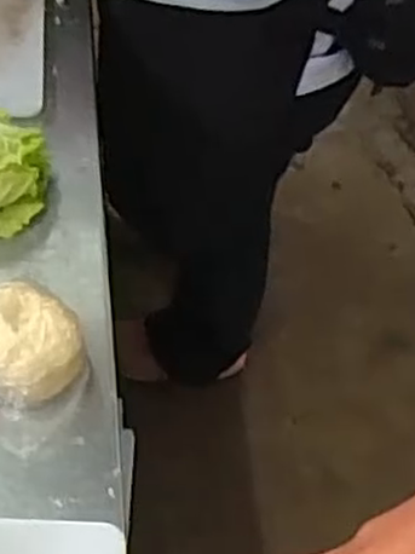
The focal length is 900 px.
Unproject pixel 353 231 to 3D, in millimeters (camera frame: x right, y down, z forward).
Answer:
(287, -89, 1808)

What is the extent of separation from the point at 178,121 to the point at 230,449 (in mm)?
754

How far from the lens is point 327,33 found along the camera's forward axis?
87.1 cm

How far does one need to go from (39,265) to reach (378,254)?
1.141 m

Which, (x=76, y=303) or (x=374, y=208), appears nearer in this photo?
(x=76, y=303)

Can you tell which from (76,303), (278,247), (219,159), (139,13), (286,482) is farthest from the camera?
(278,247)

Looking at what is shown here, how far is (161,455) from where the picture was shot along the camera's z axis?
1.529 meters

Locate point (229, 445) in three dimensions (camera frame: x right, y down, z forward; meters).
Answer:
(0.037, 0.291, 1.554)

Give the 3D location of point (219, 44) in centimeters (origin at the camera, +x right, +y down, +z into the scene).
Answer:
(1.1, -22.9, 89.2)

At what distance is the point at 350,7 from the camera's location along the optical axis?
87.8 centimetres

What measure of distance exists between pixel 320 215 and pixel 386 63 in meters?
0.883

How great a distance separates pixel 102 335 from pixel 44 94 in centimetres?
27.0

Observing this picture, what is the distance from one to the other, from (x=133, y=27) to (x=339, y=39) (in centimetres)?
20.2

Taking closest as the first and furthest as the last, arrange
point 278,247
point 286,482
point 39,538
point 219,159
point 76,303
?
point 39,538 → point 76,303 → point 219,159 → point 286,482 → point 278,247

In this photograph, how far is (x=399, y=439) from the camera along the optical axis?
159.9 centimetres

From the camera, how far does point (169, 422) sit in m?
1.558

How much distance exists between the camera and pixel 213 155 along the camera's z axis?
0.991 metres

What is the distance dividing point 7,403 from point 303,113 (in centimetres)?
48.1

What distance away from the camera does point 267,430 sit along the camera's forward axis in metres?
1.577

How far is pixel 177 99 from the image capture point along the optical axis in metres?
0.940

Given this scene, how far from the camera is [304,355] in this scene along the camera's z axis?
5.375 feet

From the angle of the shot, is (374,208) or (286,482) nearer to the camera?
(286,482)

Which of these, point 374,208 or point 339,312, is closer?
point 339,312
